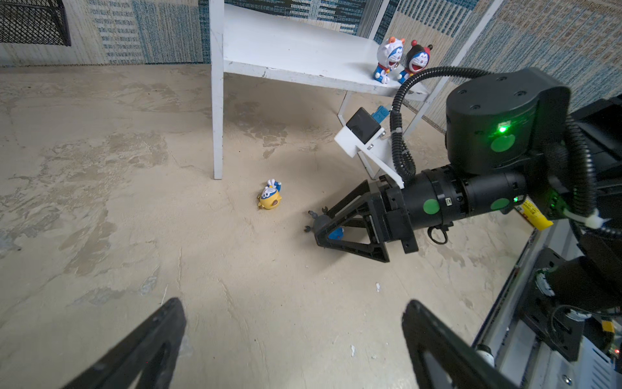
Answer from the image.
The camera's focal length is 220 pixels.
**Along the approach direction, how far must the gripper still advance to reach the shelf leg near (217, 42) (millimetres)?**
169 mm

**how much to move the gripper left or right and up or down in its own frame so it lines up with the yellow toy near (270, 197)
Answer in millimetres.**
left: 35 mm, then down: 58 mm

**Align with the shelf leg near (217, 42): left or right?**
left

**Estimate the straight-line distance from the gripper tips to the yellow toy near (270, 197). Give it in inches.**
8 in

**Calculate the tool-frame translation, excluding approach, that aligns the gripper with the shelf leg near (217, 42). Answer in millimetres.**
left: 70 mm, then up: 109 mm

